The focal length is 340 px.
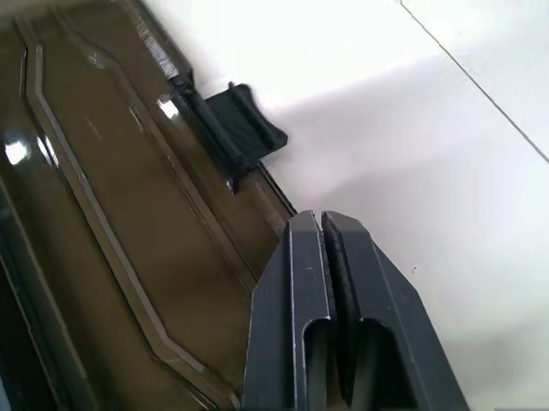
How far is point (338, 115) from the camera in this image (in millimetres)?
133

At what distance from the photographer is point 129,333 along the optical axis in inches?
3.78

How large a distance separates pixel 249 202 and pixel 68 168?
65 mm

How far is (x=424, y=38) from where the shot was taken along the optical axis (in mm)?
154

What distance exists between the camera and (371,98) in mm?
138

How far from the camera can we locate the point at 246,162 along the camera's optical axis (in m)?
0.113

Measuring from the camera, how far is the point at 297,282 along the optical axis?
6.6 centimetres

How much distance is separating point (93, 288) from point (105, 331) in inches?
0.53

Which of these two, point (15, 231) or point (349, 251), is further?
point (15, 231)

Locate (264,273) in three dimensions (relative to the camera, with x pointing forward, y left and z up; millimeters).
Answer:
(73, 1, -15)

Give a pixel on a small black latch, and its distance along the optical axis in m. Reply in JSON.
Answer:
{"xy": [236, 128], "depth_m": 0.119}

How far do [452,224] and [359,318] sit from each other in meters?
0.078

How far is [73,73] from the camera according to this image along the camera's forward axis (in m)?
0.133

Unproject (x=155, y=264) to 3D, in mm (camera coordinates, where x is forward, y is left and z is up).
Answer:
(107, 37, -19)

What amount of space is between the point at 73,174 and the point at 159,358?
69 millimetres

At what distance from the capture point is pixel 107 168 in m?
0.118

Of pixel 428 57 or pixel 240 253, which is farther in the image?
pixel 428 57
